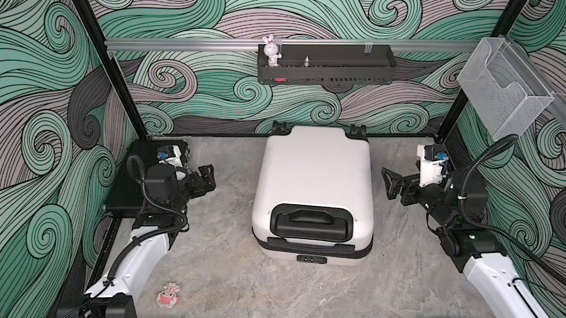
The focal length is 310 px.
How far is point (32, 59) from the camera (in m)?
0.717
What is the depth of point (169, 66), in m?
1.048
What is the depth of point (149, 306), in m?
0.831
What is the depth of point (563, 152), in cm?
75.0
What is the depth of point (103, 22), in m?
0.934
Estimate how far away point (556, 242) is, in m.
0.770
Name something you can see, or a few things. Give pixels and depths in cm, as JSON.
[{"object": "white bunny figurine", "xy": [270, 48], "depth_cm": 89.4}]
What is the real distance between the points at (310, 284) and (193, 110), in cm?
72.2
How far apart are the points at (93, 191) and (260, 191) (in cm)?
52.8
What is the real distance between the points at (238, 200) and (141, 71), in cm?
54.7
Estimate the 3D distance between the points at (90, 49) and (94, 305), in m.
0.799
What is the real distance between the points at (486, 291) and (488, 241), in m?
0.090
